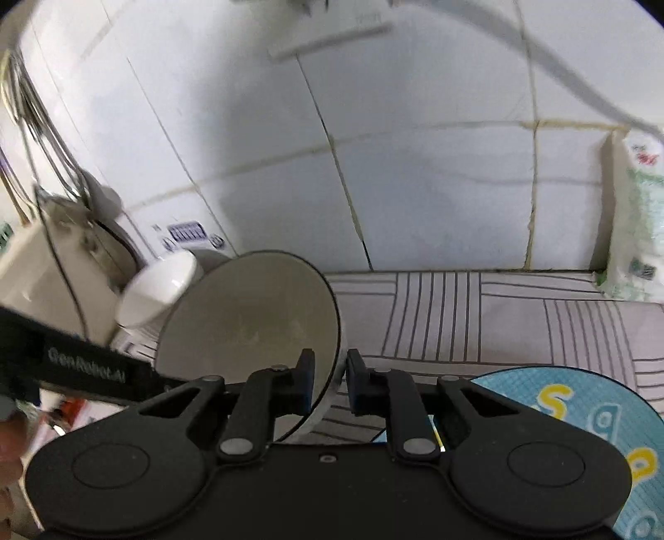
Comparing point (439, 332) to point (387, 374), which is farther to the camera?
point (439, 332)

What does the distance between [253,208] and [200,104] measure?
0.112 m

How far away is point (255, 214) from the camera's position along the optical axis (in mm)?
287

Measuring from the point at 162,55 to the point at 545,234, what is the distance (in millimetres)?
351

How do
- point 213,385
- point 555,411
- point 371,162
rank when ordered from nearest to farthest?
point 213,385 < point 555,411 < point 371,162

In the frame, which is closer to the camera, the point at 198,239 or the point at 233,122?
the point at 233,122

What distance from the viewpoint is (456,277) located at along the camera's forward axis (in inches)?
9.74

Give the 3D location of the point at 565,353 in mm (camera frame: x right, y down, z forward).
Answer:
(167, 46, 166)

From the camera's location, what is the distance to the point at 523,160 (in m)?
0.172

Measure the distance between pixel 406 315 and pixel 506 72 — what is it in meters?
0.195

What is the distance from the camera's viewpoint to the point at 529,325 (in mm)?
193

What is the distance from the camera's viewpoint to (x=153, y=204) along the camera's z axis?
0.317 meters

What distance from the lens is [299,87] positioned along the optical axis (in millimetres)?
183

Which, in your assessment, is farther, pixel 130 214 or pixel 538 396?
pixel 130 214

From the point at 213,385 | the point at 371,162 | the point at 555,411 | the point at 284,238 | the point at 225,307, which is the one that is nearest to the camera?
the point at 213,385

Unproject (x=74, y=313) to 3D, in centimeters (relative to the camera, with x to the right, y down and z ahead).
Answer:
(-32.9, 3.3, 29.9)

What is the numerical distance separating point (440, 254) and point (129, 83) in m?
0.334

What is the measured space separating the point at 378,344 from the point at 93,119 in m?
0.387

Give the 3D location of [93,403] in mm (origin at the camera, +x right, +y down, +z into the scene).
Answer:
(-290, 144, 282)

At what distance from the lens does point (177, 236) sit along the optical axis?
348 mm

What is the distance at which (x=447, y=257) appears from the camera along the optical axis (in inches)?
10.13

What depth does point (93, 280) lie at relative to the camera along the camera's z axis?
34.0cm

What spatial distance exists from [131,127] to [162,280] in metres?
0.187
